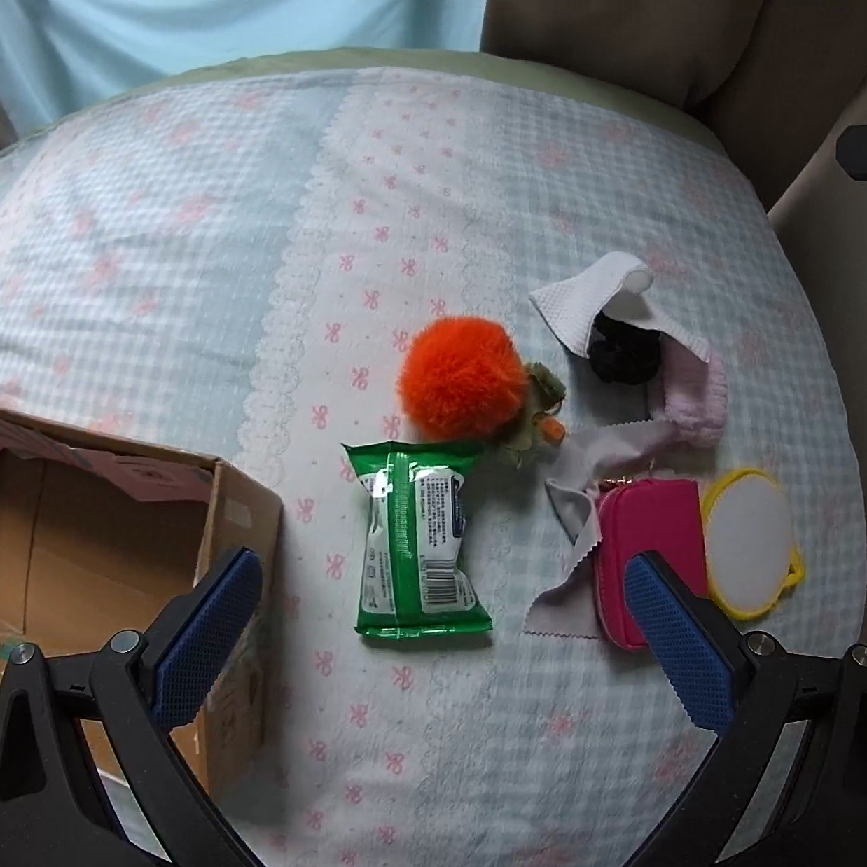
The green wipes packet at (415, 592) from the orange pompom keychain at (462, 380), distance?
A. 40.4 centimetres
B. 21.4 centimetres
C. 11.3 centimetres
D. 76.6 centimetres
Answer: C.
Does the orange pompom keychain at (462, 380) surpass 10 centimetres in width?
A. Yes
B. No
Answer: B.
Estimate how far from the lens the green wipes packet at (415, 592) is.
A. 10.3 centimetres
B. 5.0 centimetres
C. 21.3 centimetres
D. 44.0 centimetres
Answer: C.
